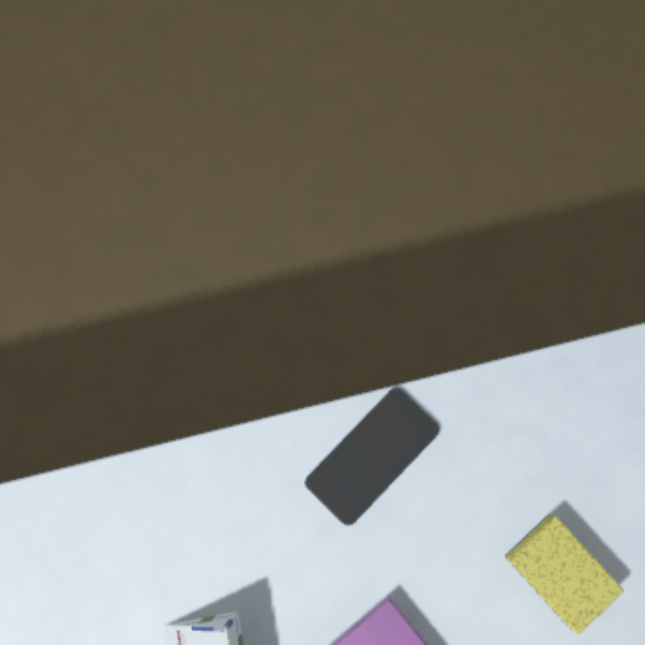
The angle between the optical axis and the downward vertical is 8 degrees.
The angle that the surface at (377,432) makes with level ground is 0 degrees.
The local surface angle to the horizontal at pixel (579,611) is 0 degrees.
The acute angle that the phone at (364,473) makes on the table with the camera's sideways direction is 46 degrees.
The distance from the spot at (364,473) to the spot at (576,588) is 25.5cm.
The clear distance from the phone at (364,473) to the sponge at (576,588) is 14.4cm.
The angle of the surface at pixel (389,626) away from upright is 90 degrees.
